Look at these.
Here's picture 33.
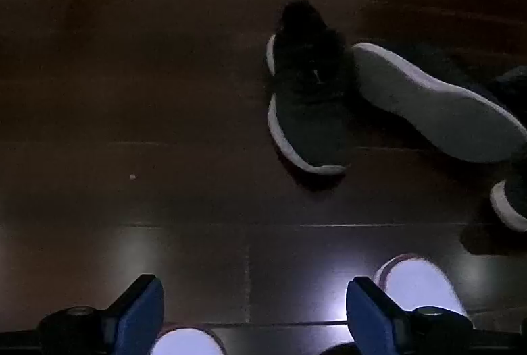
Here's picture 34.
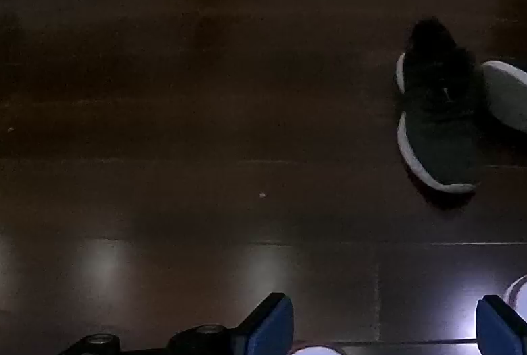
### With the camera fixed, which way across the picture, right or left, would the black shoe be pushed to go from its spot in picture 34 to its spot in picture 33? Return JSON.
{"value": "left"}

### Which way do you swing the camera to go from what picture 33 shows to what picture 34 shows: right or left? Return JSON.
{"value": "left"}

